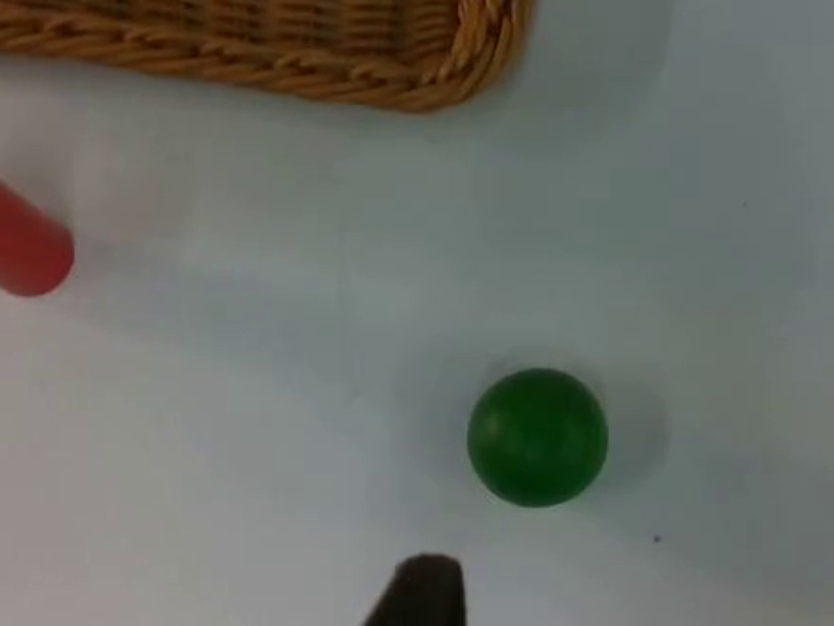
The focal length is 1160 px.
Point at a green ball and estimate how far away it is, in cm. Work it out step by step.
Pixel: (541, 439)
Edges: (466, 438), (607, 438)
Span in the image = 607 - 466 = 141 px
True span ≈ 4.4 cm
Distance = focal length · true span / span in the image = 1160 · 4.4 / 141 = 36.2 cm
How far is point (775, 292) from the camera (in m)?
0.398
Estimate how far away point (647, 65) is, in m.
0.422
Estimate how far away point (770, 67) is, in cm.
42.0
